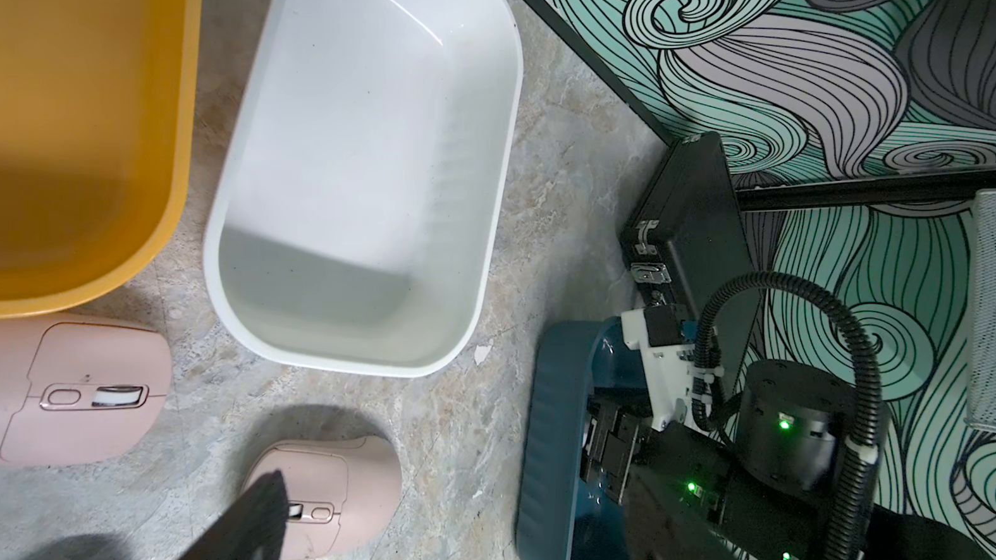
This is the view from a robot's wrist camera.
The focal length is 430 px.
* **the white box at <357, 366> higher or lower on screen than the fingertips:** higher
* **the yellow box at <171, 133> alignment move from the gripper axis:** 11.5 cm left / 4.8 cm up
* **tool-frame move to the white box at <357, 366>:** 5.0 cm left / 6.4 cm down / 10.7 cm forward
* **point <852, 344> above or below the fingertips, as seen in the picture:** above
